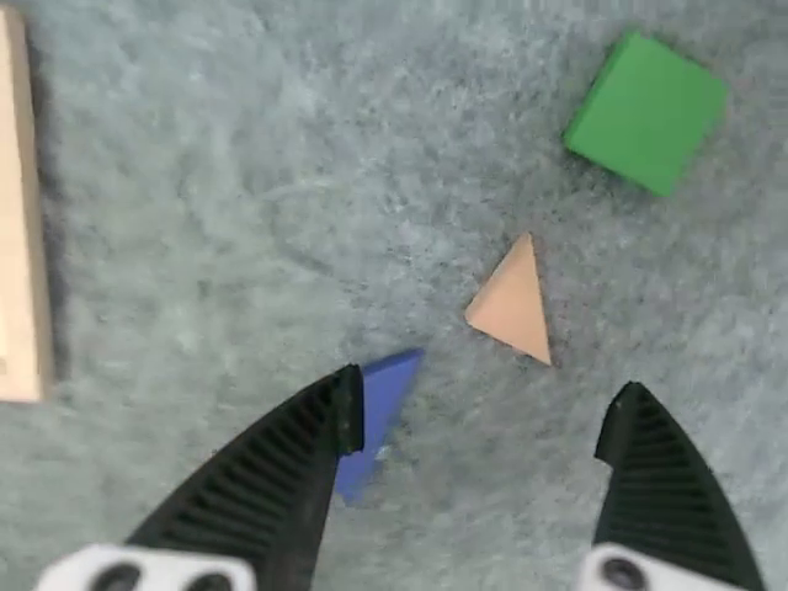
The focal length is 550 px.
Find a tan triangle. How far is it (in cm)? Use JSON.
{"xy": [505, 310], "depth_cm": 18.6}
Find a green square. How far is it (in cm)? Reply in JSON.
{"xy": [649, 110], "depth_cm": 16.7}
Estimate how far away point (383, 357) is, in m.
0.198
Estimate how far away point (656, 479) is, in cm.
9.3
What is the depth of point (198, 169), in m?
0.172
